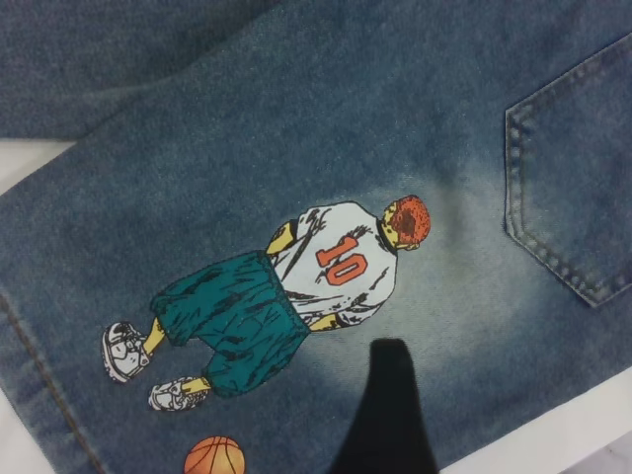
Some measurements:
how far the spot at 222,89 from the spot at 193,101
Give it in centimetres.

1.4 centimetres.

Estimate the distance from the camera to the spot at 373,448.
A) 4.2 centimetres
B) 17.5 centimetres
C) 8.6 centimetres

C) 8.6 centimetres

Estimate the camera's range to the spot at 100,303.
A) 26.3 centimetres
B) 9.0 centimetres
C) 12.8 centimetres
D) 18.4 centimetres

A) 26.3 centimetres

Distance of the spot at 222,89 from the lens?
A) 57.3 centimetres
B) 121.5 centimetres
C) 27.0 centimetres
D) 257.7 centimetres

C) 27.0 centimetres

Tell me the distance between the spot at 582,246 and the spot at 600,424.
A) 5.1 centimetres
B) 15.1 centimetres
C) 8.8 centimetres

C) 8.8 centimetres

